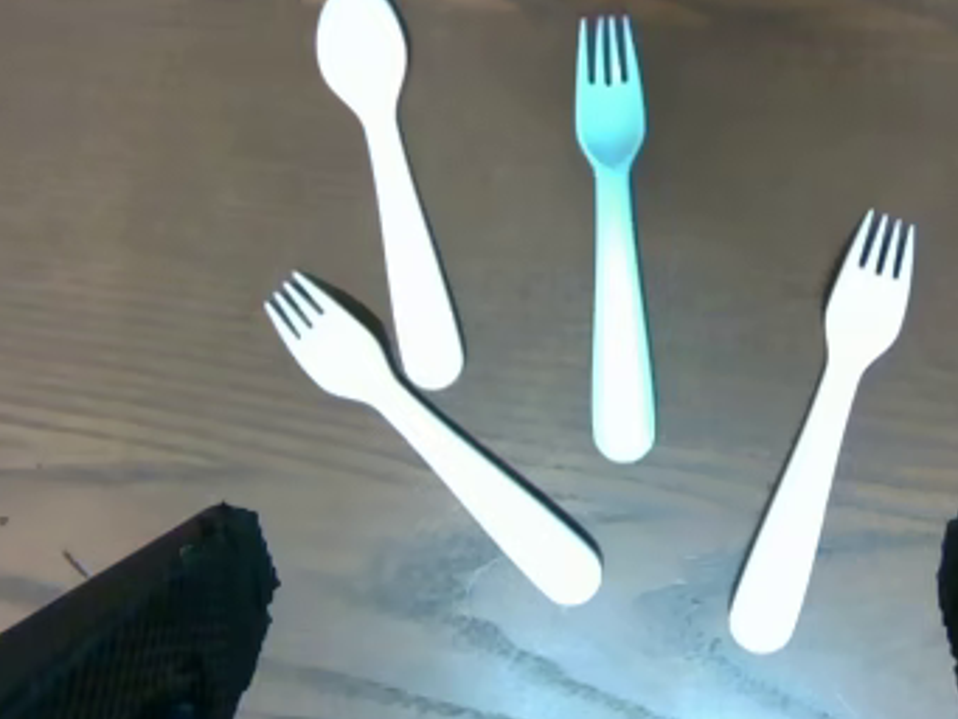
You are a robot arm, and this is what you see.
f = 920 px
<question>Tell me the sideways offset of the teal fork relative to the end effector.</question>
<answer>Right 0.6cm.</answer>
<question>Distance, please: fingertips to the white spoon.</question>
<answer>Approximately 26.5cm.</answer>
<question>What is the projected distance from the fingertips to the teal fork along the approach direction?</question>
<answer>Approximately 23.2cm.</answer>
